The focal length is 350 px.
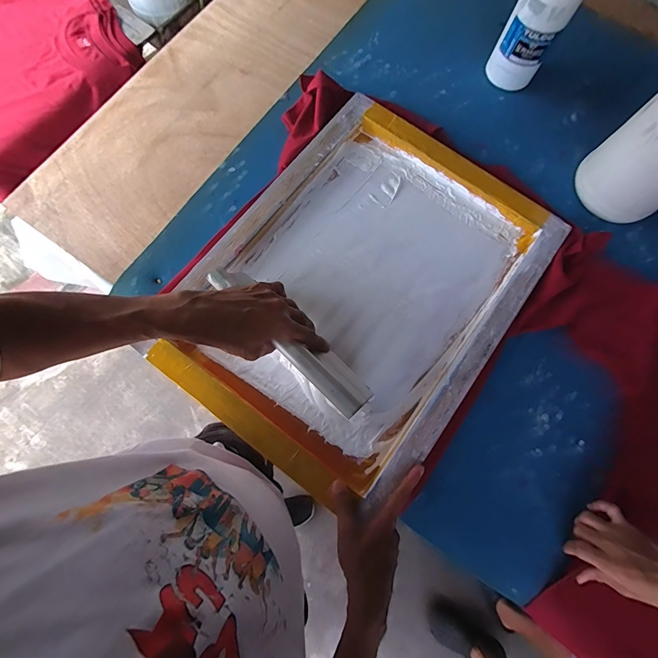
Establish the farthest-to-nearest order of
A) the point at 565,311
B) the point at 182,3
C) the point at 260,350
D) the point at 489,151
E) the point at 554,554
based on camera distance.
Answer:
the point at 182,3, the point at 489,151, the point at 565,311, the point at 554,554, the point at 260,350

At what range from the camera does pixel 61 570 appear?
20.0cm

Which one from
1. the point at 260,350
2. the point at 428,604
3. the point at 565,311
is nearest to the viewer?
the point at 260,350

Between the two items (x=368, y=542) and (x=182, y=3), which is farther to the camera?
(x=182, y=3)

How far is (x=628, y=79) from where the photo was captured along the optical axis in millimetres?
763

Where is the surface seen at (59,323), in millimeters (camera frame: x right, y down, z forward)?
(-259, -6, 330)

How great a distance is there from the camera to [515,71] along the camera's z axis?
679 mm

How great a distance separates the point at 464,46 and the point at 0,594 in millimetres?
1032

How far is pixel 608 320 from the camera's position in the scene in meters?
0.592

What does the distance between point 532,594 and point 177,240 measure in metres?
0.780

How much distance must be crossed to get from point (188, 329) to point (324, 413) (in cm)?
26.0

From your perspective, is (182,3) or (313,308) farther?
(182,3)

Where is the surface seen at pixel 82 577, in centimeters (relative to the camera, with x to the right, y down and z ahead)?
(-14.3, 14.4, 20.2)

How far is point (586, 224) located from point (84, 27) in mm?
1115

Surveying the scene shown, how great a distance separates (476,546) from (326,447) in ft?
0.911

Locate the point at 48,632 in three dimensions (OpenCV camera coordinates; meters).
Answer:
(-0.139, 0.150, 0.172)

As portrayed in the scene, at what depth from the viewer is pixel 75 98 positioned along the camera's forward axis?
0.715 metres

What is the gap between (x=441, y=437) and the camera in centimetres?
51.7

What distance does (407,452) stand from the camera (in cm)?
50.8

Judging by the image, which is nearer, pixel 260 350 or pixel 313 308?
pixel 260 350

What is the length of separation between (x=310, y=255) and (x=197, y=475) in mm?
386

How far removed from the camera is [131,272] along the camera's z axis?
0.587 m

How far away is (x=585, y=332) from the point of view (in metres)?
0.588
